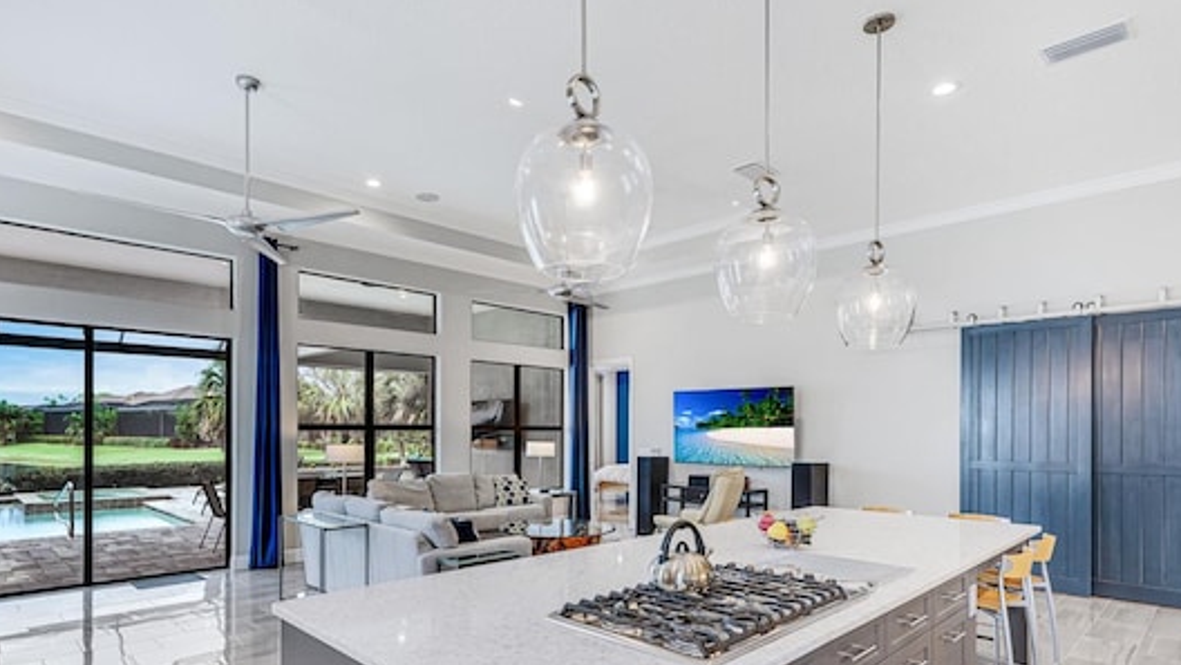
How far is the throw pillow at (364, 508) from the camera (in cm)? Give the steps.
Endpoints: (343, 497), (382, 510)
True span ~ 32.9 cm
Apparent span = sqrt((382 - 343)**2 + (510 - 497)**2) = 41 px
Focal length ~ 660 px
Distance = focal length * true span / apparent span = 660 * 32.9 / 41 = 529.6 cm
